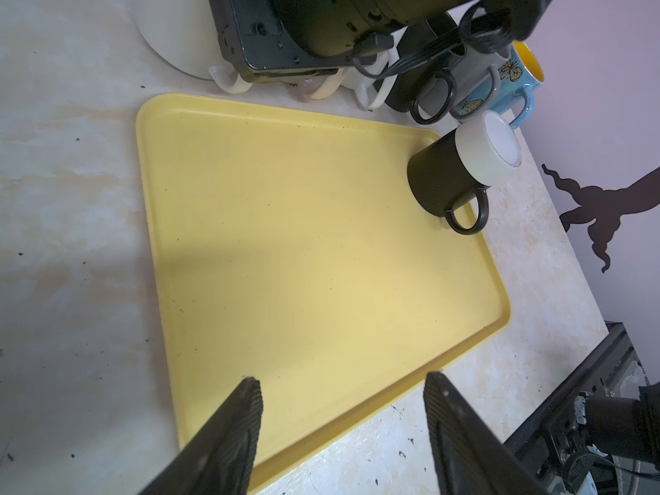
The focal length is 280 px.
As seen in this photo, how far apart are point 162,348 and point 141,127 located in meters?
0.146

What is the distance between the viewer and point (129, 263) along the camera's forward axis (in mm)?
188

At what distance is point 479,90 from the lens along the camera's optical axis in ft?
1.383

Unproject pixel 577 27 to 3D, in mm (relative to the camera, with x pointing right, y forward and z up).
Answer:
(532, 552, 442)

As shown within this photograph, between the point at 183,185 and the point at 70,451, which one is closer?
the point at 70,451

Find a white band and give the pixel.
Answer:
(481, 152)

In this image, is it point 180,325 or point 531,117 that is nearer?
point 180,325

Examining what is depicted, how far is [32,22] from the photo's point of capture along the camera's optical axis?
20.0cm

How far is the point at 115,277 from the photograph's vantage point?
183 mm

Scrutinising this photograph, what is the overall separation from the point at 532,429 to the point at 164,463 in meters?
0.385

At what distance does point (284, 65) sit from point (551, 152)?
2.403ft

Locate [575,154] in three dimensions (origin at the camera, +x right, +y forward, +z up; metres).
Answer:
(0.547, 0.583, 0.193)

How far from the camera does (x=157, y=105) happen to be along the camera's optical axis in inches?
8.44

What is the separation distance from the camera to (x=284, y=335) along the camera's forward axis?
22.1cm

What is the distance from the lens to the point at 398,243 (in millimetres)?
308

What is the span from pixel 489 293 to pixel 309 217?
0.866ft

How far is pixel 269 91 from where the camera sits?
0.934ft
